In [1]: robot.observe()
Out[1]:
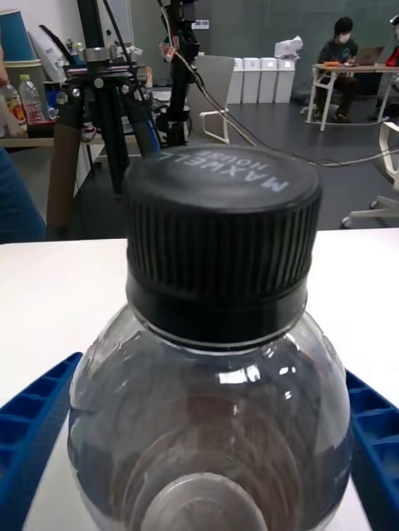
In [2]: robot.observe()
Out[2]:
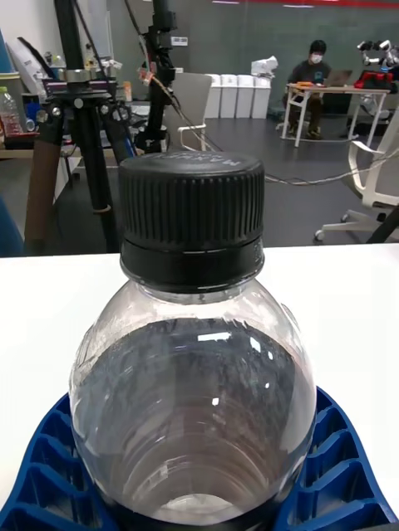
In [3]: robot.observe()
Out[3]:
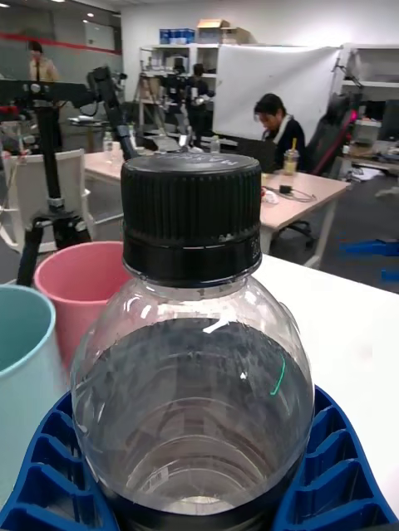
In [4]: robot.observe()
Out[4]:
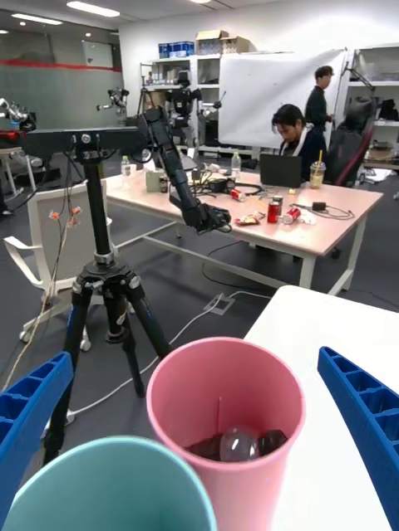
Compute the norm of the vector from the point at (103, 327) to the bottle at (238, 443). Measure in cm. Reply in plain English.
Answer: From the point at (103, 327) to the bottle at (238, 443) it is 182 cm.
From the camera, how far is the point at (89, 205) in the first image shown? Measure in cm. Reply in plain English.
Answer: From the lens, the point at (89, 205) in the first image shown is about 256 cm away.
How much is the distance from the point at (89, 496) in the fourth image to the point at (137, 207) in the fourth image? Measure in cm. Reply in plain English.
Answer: Between the point at (89, 496) in the fourth image and the point at (137, 207) in the fourth image, the distance is 182 cm.
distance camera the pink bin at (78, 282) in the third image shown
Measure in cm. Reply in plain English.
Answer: From where the picture was taken, the pink bin at (78, 282) in the third image shown is about 51 cm away.
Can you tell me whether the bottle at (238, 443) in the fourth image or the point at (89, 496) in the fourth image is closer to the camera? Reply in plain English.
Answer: Comparing the bottle at (238, 443) in the fourth image with the point at (89, 496) in the fourth image, the nearer to the camera is the point at (89, 496) in the fourth image.
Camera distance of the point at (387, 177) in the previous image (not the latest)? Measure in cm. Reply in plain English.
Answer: The distance between the lens and the point at (387, 177) in the previous image (not the latest) is 533 cm.
